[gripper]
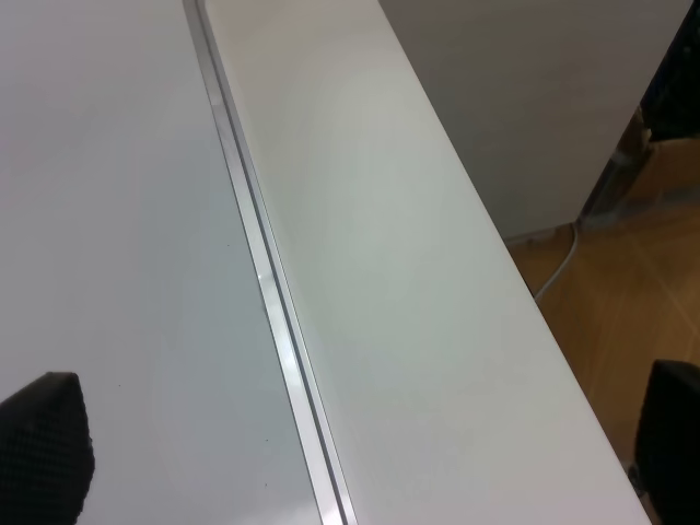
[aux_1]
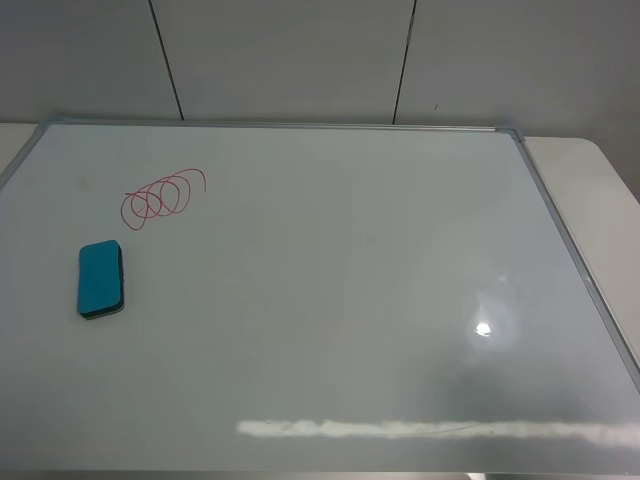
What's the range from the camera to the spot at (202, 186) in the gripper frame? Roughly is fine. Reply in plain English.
466 mm, roughly.
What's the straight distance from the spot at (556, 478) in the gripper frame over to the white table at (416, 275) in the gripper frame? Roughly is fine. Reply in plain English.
145 mm
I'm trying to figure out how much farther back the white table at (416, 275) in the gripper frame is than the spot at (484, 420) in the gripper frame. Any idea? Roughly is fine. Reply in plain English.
57 mm.
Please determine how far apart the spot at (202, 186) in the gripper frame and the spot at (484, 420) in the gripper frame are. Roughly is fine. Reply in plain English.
I get 246 mm.
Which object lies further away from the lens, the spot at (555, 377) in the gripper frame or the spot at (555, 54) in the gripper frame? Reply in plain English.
The spot at (555, 54) in the gripper frame is the more distant one.
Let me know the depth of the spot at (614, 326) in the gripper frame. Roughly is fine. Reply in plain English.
The spot at (614, 326) in the gripper frame sits about 1232 mm away.
